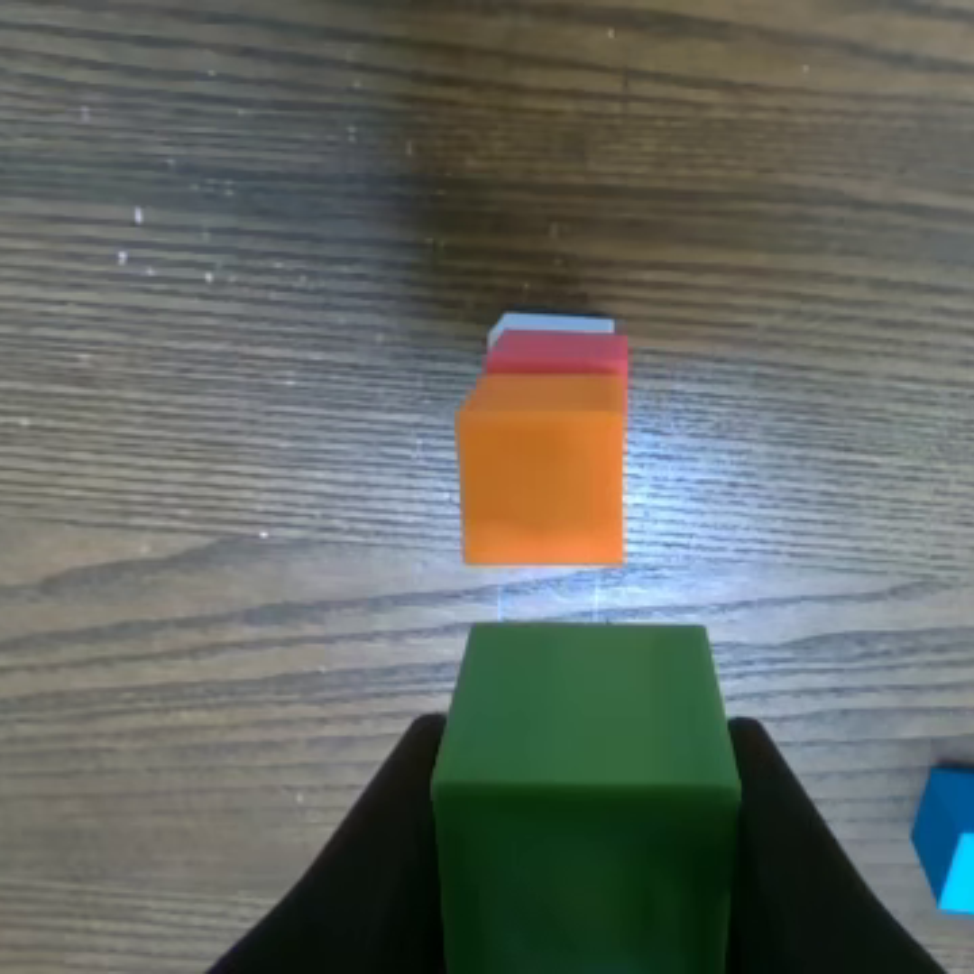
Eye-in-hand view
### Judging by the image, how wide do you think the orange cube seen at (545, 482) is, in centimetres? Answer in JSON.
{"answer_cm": 2.5}

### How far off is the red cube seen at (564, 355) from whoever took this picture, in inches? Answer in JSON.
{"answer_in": 6.5}

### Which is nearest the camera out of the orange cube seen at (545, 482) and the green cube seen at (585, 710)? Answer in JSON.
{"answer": "green cube"}

